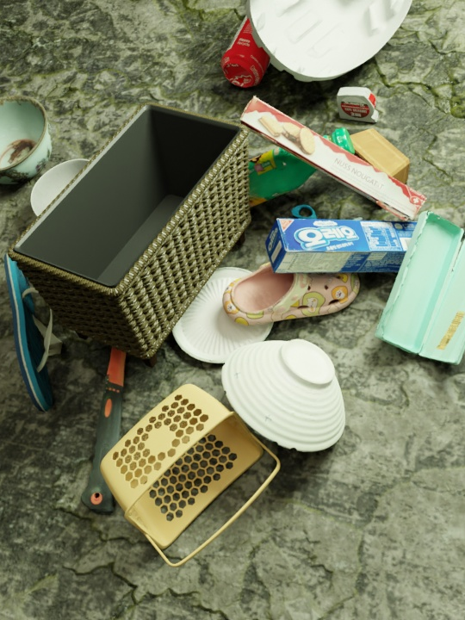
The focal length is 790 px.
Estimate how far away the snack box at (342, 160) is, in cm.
109.5
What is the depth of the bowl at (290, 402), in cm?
99.7
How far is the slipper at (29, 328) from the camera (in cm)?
116.0
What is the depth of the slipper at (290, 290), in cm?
110.6
